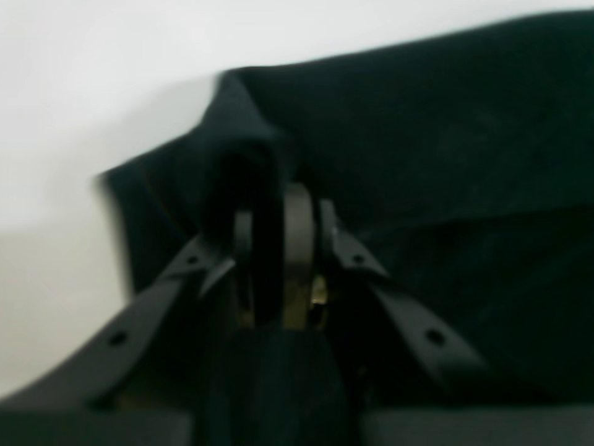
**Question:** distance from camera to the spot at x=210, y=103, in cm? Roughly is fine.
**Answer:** 13

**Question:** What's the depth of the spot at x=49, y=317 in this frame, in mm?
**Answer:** 154

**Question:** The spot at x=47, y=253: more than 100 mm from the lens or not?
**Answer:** Yes

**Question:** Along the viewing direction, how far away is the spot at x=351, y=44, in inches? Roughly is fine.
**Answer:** 5

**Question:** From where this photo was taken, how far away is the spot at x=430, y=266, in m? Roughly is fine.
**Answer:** 0.15

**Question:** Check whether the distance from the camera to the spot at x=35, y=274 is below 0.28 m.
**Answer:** Yes

